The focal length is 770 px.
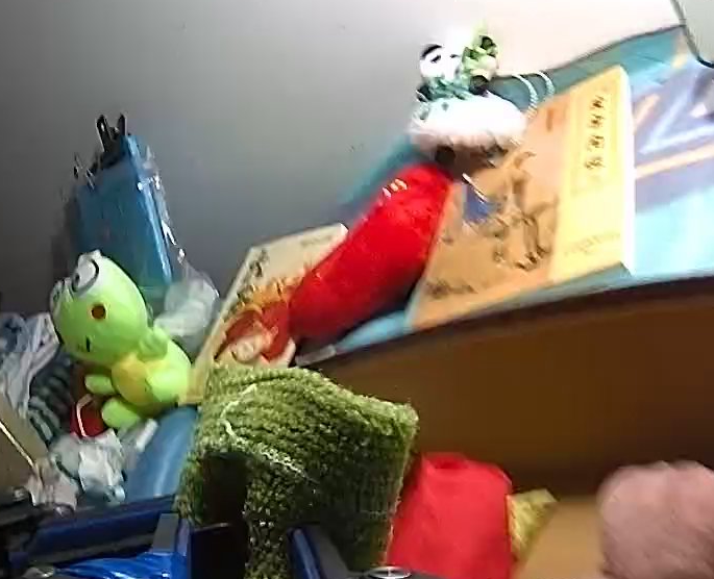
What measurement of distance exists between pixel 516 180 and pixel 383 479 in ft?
1.704

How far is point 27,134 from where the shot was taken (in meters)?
0.950

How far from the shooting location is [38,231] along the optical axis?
1102 mm

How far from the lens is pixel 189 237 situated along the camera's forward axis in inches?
39.01

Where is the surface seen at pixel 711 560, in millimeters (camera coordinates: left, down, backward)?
(-140, 100, -265)

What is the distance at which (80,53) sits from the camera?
81.9cm

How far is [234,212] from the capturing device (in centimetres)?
93.6

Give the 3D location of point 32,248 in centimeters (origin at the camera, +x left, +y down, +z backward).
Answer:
(50.0, -7.0, -113.5)

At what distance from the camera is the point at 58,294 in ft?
2.619

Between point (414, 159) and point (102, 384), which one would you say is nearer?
point (414, 159)

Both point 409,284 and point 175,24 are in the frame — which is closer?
point 409,284

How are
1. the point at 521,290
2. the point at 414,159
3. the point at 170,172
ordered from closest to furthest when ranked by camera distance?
1. the point at 521,290
2. the point at 414,159
3. the point at 170,172

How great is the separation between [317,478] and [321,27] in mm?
640

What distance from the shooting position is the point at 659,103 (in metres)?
0.585

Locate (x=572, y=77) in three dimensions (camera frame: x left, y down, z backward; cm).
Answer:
(-19.5, -18.9, -66.0)

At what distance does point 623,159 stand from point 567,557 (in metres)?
0.309

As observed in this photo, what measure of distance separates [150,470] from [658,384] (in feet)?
1.586

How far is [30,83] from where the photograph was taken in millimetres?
881

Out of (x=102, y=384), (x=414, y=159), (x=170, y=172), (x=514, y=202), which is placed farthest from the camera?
(x=170, y=172)

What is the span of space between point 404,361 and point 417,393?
0.071ft

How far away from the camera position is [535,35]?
2.118 feet

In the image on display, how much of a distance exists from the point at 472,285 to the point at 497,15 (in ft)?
0.823

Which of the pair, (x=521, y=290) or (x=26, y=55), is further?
(x=26, y=55)
